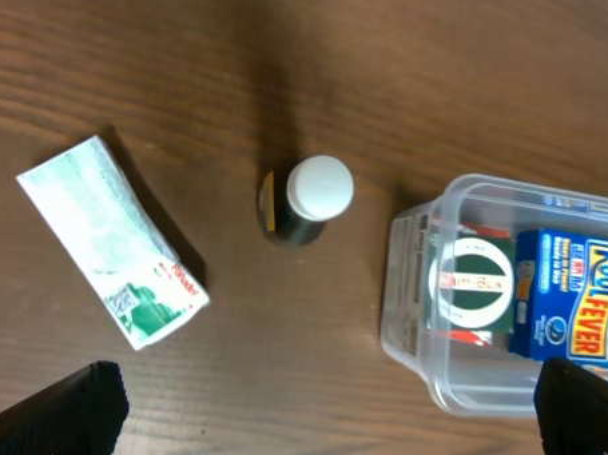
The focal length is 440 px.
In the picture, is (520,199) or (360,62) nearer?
(520,199)

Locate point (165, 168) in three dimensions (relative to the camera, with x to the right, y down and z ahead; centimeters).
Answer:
(-9.2, -3.9, 29.3)

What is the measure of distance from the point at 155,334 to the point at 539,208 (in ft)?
0.836

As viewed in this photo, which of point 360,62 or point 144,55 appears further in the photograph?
point 360,62

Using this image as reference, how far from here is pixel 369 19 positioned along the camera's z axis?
33.7 cm

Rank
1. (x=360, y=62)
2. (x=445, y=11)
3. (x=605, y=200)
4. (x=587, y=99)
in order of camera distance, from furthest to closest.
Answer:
(x=587, y=99)
(x=445, y=11)
(x=360, y=62)
(x=605, y=200)

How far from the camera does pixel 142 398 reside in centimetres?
28.0

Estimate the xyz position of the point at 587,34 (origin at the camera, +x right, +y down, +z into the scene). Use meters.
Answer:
(0.263, -0.180, 0.389)

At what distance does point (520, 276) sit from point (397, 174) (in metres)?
0.128

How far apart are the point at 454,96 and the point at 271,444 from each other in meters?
0.300

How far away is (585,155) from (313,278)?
0.904 ft

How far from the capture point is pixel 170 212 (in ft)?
0.958

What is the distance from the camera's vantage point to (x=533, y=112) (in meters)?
0.368

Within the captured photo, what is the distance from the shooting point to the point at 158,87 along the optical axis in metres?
0.295

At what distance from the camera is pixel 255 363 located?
0.978 feet

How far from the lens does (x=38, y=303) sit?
270 mm

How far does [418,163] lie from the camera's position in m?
0.338
